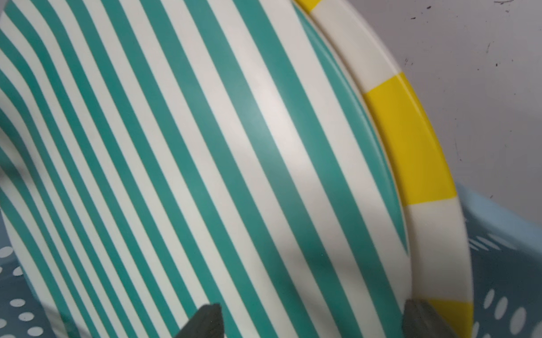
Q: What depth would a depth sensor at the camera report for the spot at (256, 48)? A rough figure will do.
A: Around 93 mm.
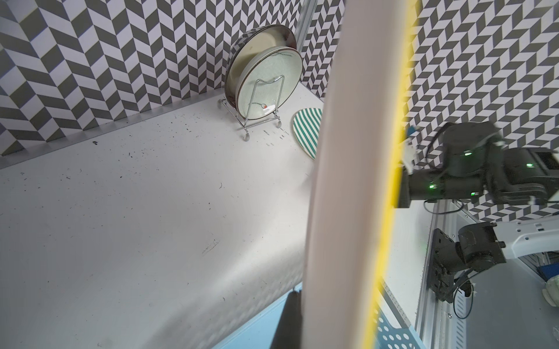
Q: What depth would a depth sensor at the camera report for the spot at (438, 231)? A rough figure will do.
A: Around 570 mm.
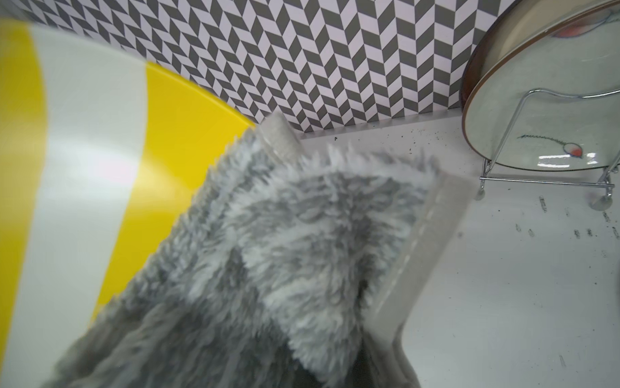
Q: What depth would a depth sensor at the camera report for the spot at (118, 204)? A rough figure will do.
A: Around 113 mm.
